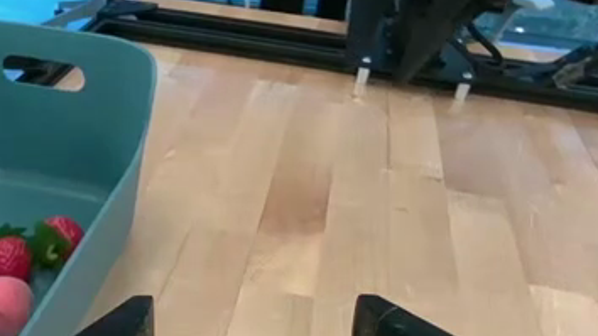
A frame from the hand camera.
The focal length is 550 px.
Q: What's the camera depth reading for pixel (296, 152)? No need to be exact. Spell it out.
A: Forty-nine centimetres
Q: does the camera sit more than 20 centimetres from pixel (489, 299)
Return a boolean.
A: True
Q: Compute the depth of pixel (553, 171) in camera coordinates. No need to be exact. Spell it out.
A: Fifty-three centimetres
